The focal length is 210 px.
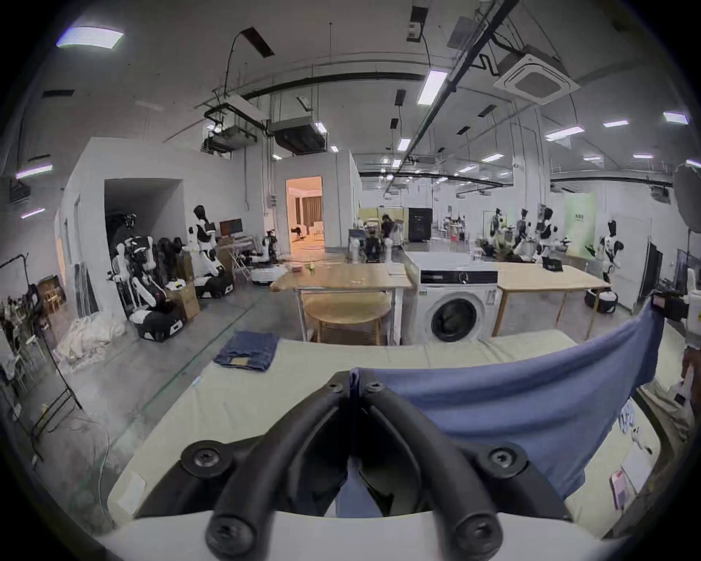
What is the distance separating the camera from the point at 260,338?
952mm

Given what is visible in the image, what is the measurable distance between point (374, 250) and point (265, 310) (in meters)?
1.669

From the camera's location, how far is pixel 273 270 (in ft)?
11.655

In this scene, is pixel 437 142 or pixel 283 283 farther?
pixel 437 142

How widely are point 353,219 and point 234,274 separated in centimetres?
373.3

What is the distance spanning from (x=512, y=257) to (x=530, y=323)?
296.3cm

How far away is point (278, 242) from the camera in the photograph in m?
6.230

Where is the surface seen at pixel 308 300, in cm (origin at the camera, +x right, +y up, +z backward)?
(-38.9, -17.6, -187.5)

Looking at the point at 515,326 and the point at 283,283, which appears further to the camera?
the point at 515,326

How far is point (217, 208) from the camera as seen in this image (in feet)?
14.329

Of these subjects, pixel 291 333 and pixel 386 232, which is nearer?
pixel 291 333

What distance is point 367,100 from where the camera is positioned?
5.175 metres

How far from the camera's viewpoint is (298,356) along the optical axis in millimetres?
893

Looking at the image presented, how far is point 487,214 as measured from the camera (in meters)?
5.959

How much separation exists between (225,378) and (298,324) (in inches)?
64.31

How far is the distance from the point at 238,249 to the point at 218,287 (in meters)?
1.474

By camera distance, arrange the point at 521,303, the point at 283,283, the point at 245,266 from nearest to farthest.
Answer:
1. the point at 283,283
2. the point at 521,303
3. the point at 245,266

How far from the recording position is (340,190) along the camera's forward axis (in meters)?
5.718

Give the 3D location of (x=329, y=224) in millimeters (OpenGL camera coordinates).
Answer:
(-644, 1679, -6020)

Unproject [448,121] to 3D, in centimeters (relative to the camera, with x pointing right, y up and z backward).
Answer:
(390.6, 637.8, -611.9)

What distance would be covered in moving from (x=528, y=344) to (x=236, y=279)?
472.7 cm

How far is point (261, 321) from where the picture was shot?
2.378 metres

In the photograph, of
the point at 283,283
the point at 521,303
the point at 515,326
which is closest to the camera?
the point at 283,283
